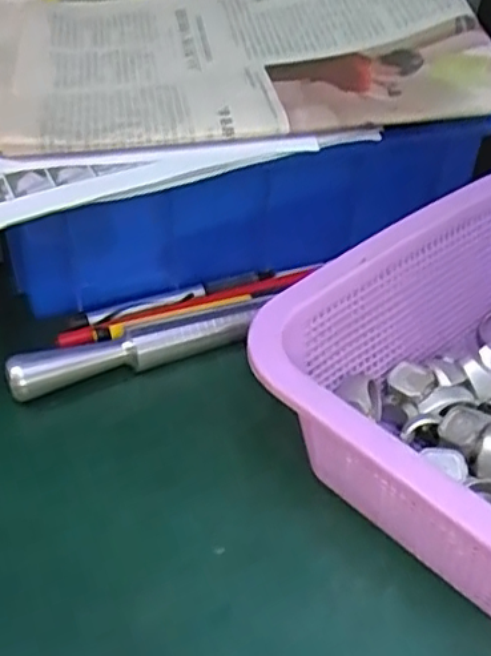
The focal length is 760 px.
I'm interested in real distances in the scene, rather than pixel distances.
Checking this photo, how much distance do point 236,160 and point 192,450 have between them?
0.455 ft

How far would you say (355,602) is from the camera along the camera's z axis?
29.1cm

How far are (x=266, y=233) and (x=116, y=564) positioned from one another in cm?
20.1

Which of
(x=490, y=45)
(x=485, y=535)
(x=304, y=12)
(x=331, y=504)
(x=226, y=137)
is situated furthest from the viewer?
(x=304, y=12)

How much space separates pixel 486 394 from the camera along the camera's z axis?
1.133 feet

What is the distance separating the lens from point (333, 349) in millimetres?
322

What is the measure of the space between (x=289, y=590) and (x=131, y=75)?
0.274 meters

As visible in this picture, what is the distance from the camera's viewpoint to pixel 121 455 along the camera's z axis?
1.116 ft

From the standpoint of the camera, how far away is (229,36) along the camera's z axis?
1.431 ft

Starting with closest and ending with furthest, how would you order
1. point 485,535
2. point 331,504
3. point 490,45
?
point 485,535, point 331,504, point 490,45

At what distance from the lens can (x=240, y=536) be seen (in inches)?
12.37

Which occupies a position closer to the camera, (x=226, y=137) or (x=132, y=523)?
(x=132, y=523)

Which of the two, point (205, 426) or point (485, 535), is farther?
point (205, 426)

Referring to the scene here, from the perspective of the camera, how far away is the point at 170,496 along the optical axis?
32.4 centimetres

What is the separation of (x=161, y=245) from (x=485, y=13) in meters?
0.242

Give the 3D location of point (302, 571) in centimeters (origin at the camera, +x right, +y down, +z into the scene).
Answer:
(2.3, 9.8, 30.3)

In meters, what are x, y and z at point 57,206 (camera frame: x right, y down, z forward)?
(-0.082, -0.053, 0.328)

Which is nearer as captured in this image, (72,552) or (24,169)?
(72,552)

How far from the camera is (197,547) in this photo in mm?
307

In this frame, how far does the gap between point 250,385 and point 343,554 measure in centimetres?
9.7

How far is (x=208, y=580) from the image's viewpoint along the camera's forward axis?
0.974 feet

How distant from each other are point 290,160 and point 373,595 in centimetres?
20.5

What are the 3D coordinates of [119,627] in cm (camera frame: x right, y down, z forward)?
(-4.7, 11.1, 27.7)
